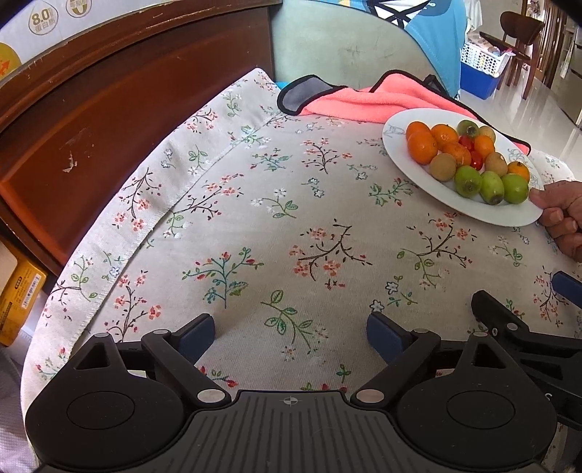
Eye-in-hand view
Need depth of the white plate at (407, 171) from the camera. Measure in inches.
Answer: 8.7
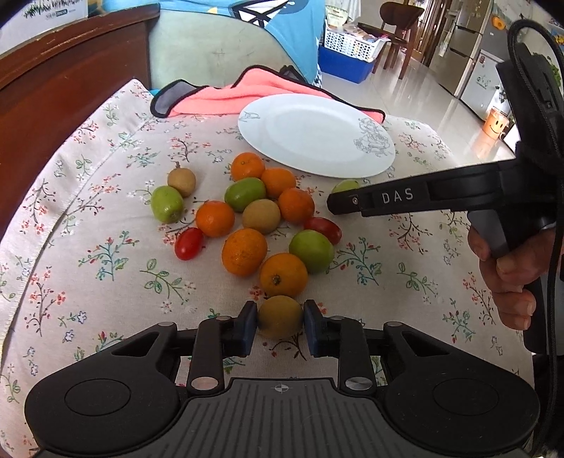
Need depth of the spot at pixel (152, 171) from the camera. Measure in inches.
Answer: 9.6
